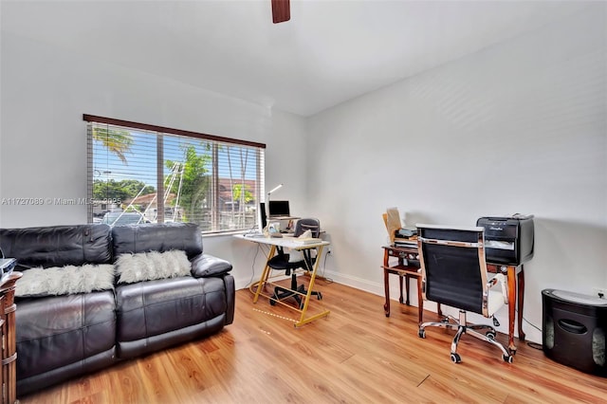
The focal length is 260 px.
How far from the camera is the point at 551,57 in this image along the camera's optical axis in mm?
2176

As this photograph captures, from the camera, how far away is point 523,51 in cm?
231

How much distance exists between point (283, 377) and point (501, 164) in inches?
103

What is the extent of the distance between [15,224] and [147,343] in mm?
1675

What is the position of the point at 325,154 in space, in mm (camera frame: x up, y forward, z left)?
(769, 4164, -358)

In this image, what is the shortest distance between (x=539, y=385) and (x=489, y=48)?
2.79 meters

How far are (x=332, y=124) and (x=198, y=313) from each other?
10.3 feet

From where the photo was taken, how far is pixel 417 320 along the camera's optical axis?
2.66m

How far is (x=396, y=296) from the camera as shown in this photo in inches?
125

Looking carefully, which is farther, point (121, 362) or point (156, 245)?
point (156, 245)

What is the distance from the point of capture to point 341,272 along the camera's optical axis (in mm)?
3873

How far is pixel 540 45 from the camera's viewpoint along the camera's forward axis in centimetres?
222

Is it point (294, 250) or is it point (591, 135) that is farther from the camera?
point (294, 250)

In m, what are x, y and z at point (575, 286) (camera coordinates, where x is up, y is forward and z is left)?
(-0.67, 2.04, -2.14)

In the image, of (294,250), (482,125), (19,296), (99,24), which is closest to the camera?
(19,296)

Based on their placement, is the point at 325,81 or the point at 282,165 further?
the point at 282,165

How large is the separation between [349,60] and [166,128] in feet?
7.29

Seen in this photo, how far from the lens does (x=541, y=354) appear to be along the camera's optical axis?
79.8 inches

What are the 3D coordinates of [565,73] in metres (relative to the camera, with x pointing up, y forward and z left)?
(1.05, 2.11, -2.13)

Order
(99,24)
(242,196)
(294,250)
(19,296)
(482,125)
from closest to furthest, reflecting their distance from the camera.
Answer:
(19,296)
(99,24)
(482,125)
(294,250)
(242,196)

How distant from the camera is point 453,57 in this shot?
8.76 feet

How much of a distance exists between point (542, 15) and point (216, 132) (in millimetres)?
3433

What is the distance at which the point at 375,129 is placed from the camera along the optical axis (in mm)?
3461
